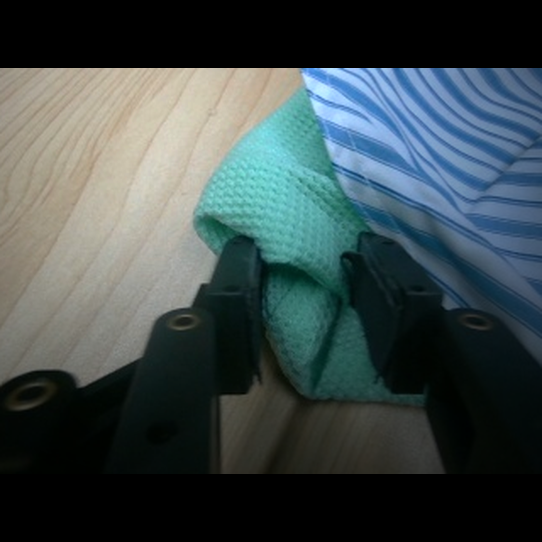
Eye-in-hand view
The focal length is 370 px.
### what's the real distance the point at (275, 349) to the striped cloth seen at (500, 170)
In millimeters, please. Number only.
98

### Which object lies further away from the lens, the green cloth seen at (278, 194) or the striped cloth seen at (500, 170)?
striped cloth

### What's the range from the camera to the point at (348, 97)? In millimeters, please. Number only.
98

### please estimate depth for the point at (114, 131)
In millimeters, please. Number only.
142

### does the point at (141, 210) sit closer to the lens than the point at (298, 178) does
no

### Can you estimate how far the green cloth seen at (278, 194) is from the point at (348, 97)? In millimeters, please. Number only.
33

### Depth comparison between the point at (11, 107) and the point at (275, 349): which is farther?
point at (11, 107)

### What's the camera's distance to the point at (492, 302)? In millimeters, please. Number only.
88

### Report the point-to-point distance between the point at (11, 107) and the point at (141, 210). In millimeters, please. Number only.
77

